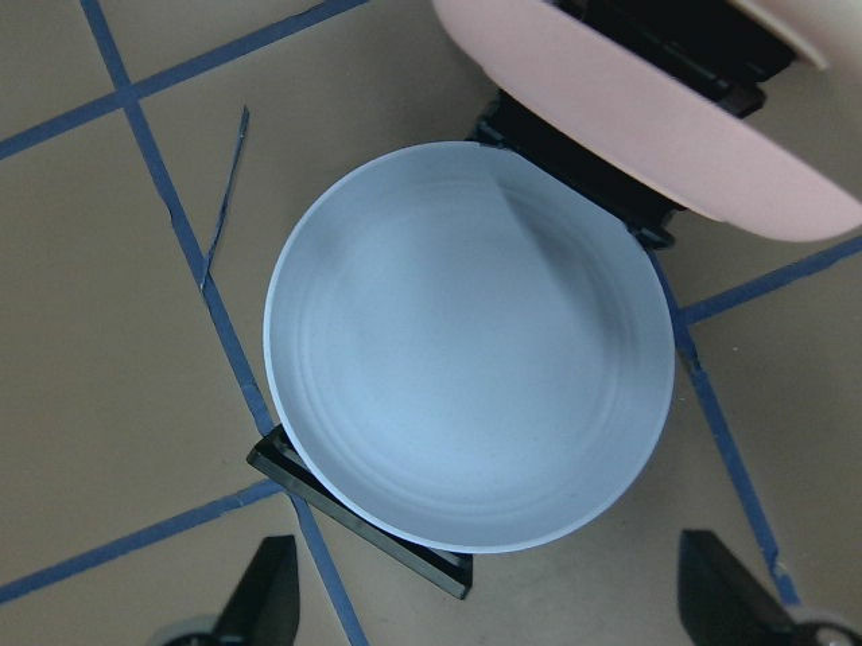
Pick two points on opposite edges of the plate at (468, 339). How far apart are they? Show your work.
Actual size: about 20.1 cm
Opposite edges: (288, 238), (642, 466)
Size in pixels = sqrt((642 - 288)^2 + (466 - 238)^2) = 421 px
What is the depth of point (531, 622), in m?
0.361
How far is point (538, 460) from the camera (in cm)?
33.4
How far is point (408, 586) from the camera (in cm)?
36.1
